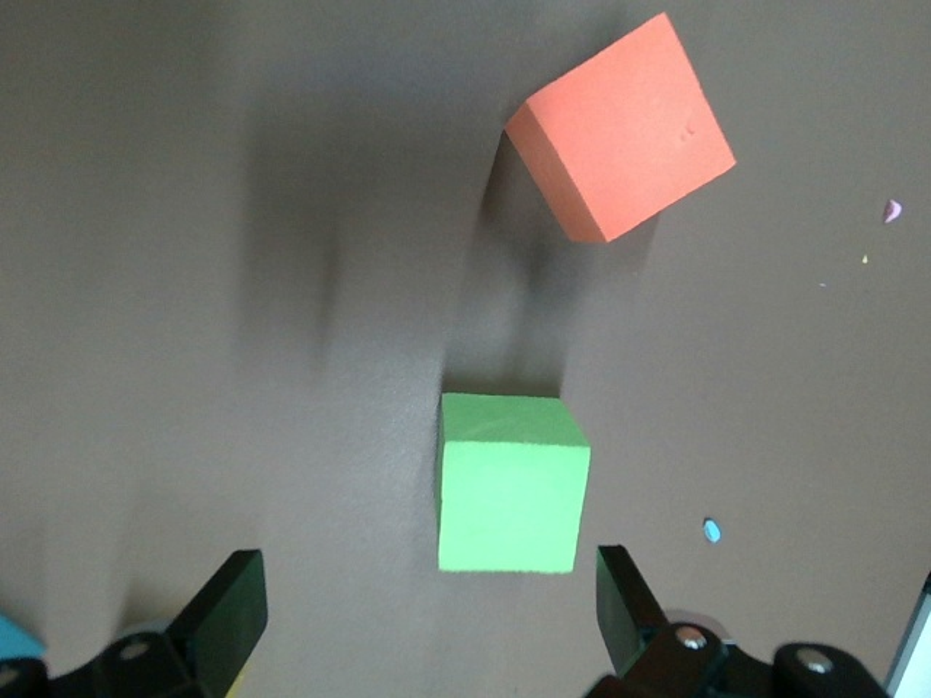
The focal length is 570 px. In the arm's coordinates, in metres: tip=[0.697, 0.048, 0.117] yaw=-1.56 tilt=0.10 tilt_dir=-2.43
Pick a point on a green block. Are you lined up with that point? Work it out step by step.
Green block: pixel (512, 464)
Where the gripper would land: (428, 422)
Gap right in the picture ~ 0.034 m
Gap up in the picture ~ 0.000 m
Picture right, in the arm's axes = (cos(yaw), sin(yaw)) = (cos(-1.56), sin(-1.56)) = (0.011, -1.000)
Picture up, in the arm's axes = (-sin(yaw), cos(yaw)) = (1.000, 0.011)
Move = gap right * picture right + gap up * picture up = 0.034 * (0.011, -1.000) + 0.000 * (1.000, 0.011) = (0.000, -0.034) m
New position = tip + move = (0.697, 0.048) + (0.000, -0.034) = (0.697, 0.014) m
Length of the move = sqrt(0.000**2 + (-0.034)**2) = 0.034 m
Lined up (within 0.02 m)? 0.034 >= 0.02, so no
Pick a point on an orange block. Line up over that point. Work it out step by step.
Orange block: pixel (621, 137)
Where the gripper would land: (428, 422)
Gap right in the picture ~ 0.075 m
Gap up in the picture ~ 0.128 m
Picture right, in the arm's axes = (cos(yaw), sin(yaw)) = (cos(-1.56), sin(-1.56)) = (0.011, -1.000)
Picture up, in the arm's axes = (-sin(yaw), cos(yaw)) = (1.000, 0.011)
Move = gap right * picture right + gap up * picture up = 0.075 * (0.011, -1.000) + 0.128 * (1.000, 0.011) = (0.129, -0.074) m
New position = tip + move = (0.697, 0.048) + (0.129, -0.074) = (0.826, -0.026) m
Length of the move = sqrt(0.129**2 + (-0.074)**2) = 0.149 m
Already lined up (within 0.02 m)? 0.149 >= 0.02, so no
